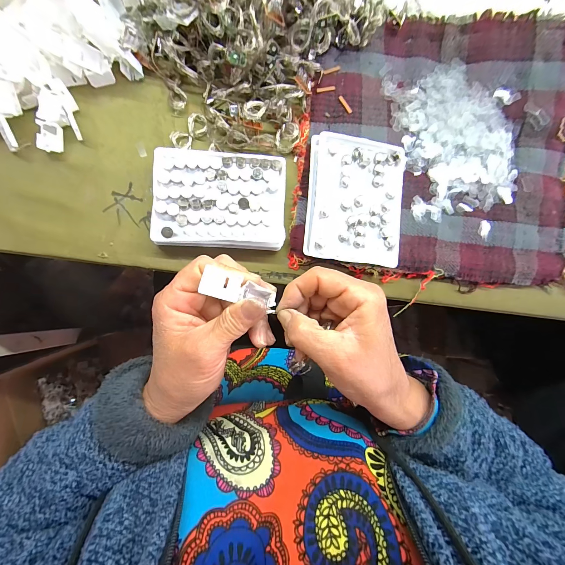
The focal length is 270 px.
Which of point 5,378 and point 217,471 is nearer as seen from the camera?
point 217,471

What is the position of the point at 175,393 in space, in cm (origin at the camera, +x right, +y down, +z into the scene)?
(-7.6, 7.8, 19.0)

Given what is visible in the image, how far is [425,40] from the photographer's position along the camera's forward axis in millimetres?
315

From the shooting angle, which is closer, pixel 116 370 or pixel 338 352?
pixel 338 352

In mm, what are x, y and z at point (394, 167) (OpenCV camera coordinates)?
(119, -122, 287)

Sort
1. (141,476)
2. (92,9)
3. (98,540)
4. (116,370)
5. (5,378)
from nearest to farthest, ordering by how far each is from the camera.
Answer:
(98,540)
(141,476)
(116,370)
(92,9)
(5,378)

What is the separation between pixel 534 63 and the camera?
29.9 cm

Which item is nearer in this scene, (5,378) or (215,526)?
(215,526)

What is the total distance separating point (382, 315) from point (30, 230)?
33.9 cm

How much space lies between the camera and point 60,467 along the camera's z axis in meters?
0.20

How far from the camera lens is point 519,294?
0.32 metres

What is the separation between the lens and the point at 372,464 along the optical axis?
8.01 inches

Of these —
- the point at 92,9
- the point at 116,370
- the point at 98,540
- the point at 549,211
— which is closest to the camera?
the point at 98,540

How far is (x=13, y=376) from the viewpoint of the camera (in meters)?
0.71

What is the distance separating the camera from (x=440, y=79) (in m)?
0.31

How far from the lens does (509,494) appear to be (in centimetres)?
21.7

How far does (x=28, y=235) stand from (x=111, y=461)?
22.9 cm

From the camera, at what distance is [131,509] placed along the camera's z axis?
17.7 centimetres

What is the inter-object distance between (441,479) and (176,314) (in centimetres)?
21.6

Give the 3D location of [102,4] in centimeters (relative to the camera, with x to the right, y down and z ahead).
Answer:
(-17.2, -26.5, 25.7)

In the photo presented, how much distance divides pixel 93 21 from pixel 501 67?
426 mm

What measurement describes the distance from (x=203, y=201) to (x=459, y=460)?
31.2cm

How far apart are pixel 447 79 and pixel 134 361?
0.45 meters
